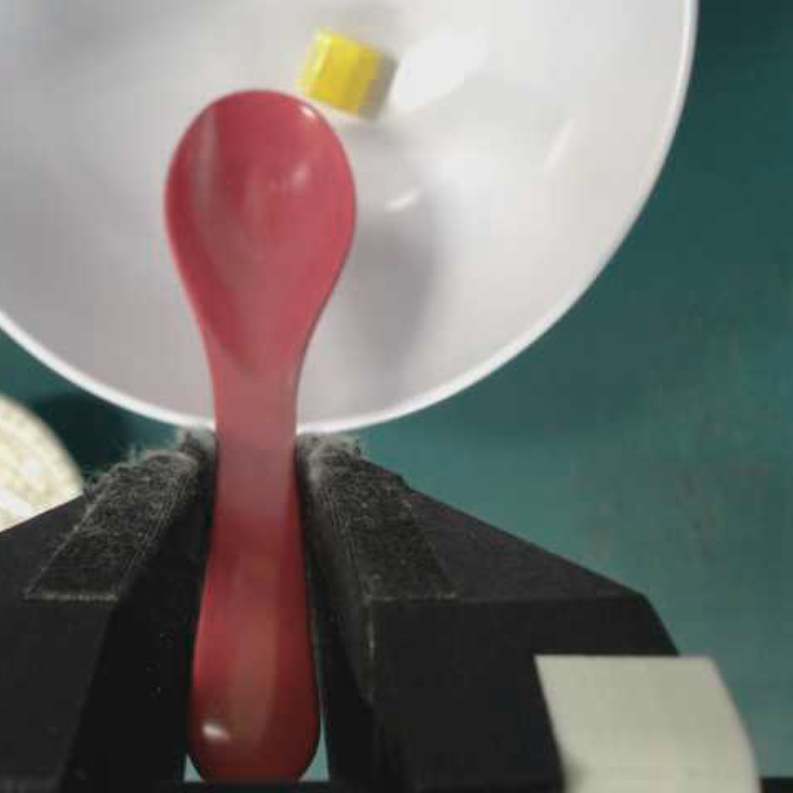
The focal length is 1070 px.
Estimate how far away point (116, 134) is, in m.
0.251
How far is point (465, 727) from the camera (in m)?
0.074
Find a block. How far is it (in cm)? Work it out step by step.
Pixel: (342, 75)
Edges: (306, 61), (387, 90)
Apparent size = √((387 - 306)² + (90 - 61)²) = 86 px
Actual size ≈ 2.1 cm
Distance = focal length × actual size / apparent size = 1070 × 2.1 / 86 = 26.1 cm
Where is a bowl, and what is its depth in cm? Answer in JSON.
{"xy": [546, 230], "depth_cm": 22.0}
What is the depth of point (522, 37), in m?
0.233
